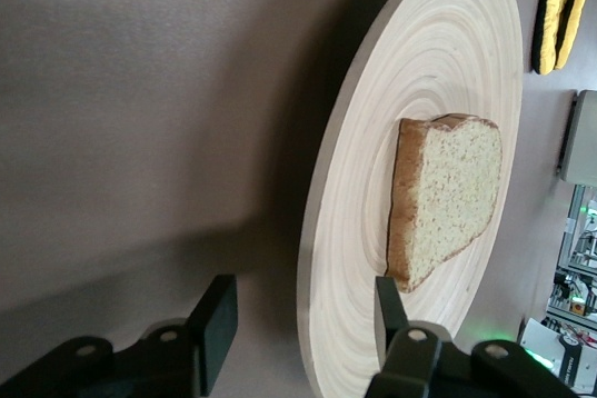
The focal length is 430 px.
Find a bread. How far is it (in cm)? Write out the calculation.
Location: (447, 160)
Edges: (436, 267), (453, 114)
Size in pixels = √((453 - 436)² + (267 - 114)²) = 154 px
True size ≈ 11.4 cm
Distance from the camera = focal length · true size / size in pixels = 430 · 11.4 / 154 = 31.8 cm
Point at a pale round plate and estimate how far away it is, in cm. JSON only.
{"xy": [440, 52], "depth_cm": 28.7}
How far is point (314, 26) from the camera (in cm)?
21.3
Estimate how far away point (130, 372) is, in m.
0.107
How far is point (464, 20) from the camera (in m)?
0.288
